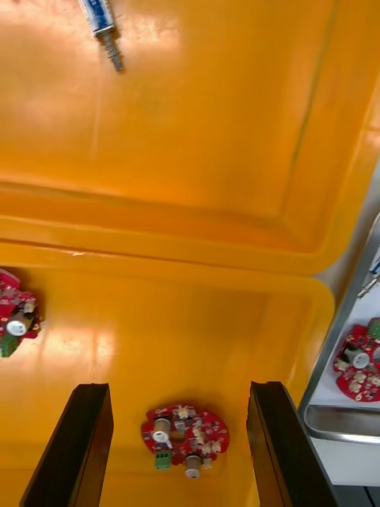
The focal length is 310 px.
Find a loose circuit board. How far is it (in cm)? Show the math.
Pixel: (187, 440)
Opposite edges: (142, 427), (224, 451)
Apparent size = √((224 - 142)² + (451 - 427)²) = 85 px
Actual size ≈ 9.0 cm
Distance = focal length · actual size / apparent size = 310 · 9.0 / 85 = 32.8 cm
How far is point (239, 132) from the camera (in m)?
0.23
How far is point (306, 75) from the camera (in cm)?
22.2
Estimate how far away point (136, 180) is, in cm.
23.8
